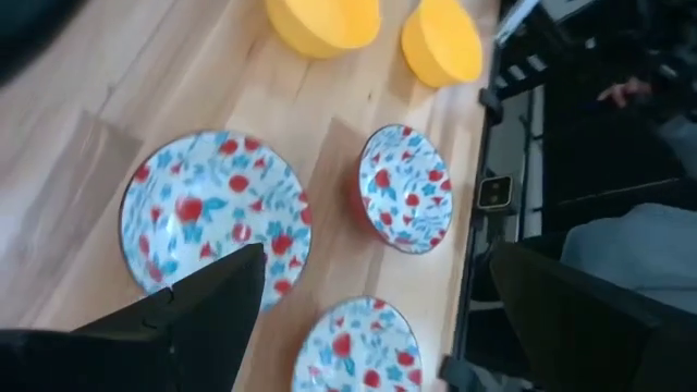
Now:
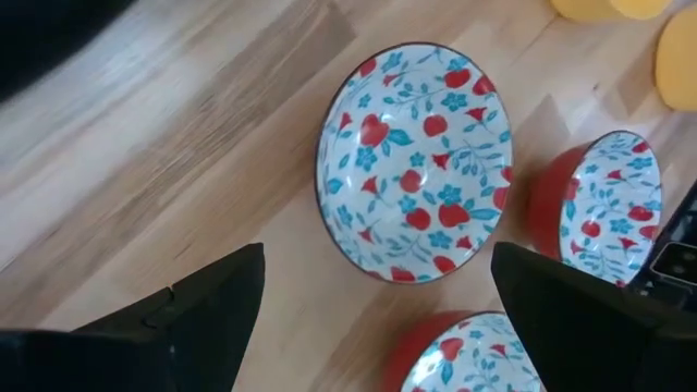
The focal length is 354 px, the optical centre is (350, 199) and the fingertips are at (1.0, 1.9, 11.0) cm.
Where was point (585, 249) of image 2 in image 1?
[414, 218]
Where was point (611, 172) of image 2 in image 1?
[403, 154]
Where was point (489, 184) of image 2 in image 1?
[295, 210]
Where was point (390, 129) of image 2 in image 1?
[203, 200]
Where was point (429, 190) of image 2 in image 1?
[258, 232]
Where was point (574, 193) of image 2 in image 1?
[387, 180]
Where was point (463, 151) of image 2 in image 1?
[269, 193]
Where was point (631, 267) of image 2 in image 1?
[445, 216]
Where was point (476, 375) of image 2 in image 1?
[372, 354]
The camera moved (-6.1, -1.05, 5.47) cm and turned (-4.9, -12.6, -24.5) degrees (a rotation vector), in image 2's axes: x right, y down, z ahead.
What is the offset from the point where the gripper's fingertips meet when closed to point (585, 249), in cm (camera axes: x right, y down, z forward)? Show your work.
In image 1: (414, 218)
Lens distortion: small
Corrected for the turn = (414, 218) rotated by (4.9, 12.6, 24.5) degrees = (488, 232)
Shift in x = 488 - 585 = -97 px
Pixels from centre = 488 - 350 = 138 px
Depth = (focal length · move right - pixels from centre · move ahead) / shift = (354 · (-6.1) - 138 · 5.47) / (-97) = (-2159.4 - 754.86) / (-97) = -2914.26 / (-97) = 30.0 cm
Right of the camera ≈ 20.1 cm
Down from the camera ≈ 4.4 cm
From the fingertips = (right, down, depth) - fingertips = (20.1, 4.4, 30.0) - (1.0, 1.9, 11.0) = (19.1, 2.5, 19.0) cm
If I closed now, would that point be between the fingertips? no
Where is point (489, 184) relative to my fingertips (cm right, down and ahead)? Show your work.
In image 1: (295, 210)
Lens distortion: small
Corrected for the turn = (295, 210) rotated by (4.9, 12.6, 24.5) degrees = (378, 173)
Shift in x = 378 - 489 = -111 px
Pixels from centre = 378 - 350 = 28 px
Depth = (focal length · move right - pixels from centre · move ahead) / shift = (354 · (-6.1) - 28 · 5.47) / (-111) = (-2159.4 - 153.16) / (-111) = -2312.56 / (-111) = 20.8 cm
Right of the camera = (x - centre x) · depth / focal length = (489 - 350) · 20.8 / 354 = 8.2 cm
Down from the camera = (y - centre y) · depth / focal length = (184 - 199) · 20.8 / 354 = -0.9 cm
From the fingertips = (right, down, depth) - fingertips = (8.2, -0.9, 20.8) - (1.0, 1.9, 11.0) = (7.2, -2.8, 9.8) cm
If I closed now, would that point be between the fingertips? no
